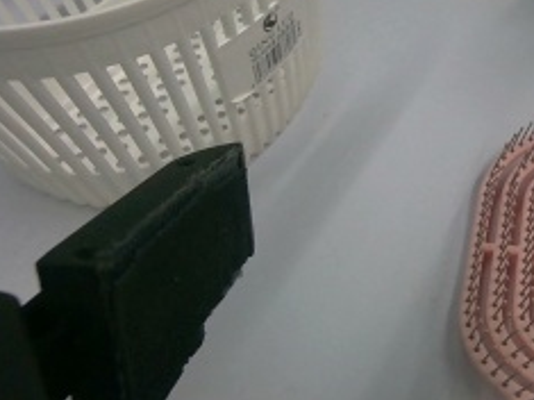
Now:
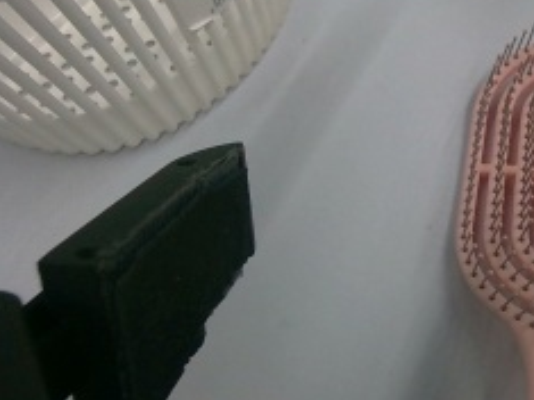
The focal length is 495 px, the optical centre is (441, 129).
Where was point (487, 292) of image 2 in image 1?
[489, 367]
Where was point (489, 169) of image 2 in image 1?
[493, 248]
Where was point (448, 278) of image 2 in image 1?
[450, 353]
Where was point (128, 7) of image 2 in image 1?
[184, 82]
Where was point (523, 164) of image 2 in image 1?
[526, 246]
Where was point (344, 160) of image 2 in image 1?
[356, 231]
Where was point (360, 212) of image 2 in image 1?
[368, 282]
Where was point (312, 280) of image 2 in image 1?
[319, 347]
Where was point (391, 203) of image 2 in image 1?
[399, 275]
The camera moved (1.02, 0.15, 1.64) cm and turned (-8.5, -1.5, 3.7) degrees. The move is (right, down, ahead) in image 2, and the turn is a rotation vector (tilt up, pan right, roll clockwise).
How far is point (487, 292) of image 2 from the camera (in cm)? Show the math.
Match in image 1: (489, 367)
Lens distortion: small
Without the rotation = (489, 367) rotated by (8.5, 1.5, -3.7) degrees = (511, 279)
Disparity in x = 511 - 487 = 24 px
Pixels from centre = 511 - 441 = 70 px
Depth = (focal length * move right - pixels from centre * move ahead) / disparity = (495 * 1.02 - 70 * 1.64) / 24 = (504.9 - 114.8) / 24 = 390.1 / 24 = 16.3 cm
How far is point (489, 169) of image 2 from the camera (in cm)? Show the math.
Match in image 1: (493, 248)
Lens distortion: small
Without the rotation = (493, 248) rotated by (8.5, 1.5, -3.7) degrees = (510, 169)
Disparity in x = 510 - 489 = 21 px
Pixels from centre = 510 - 441 = 69 px
Depth = (focal length * move right - pixels from centre * move ahead) / disparity = (495 * 1.02 - 69 * 1.64) / 21 = (504.9 - 113.16) / 21 = 391.74 / 21 = 18.7 cm
